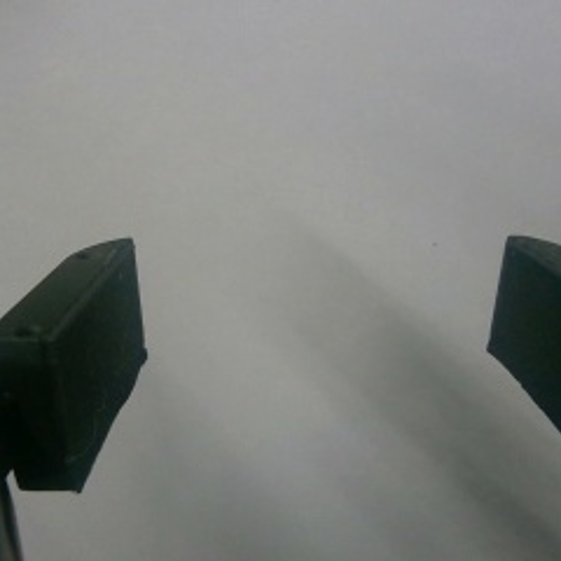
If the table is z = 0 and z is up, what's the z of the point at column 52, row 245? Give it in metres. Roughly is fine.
0.00 meters
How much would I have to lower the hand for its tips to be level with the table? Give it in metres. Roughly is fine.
0.04 meters
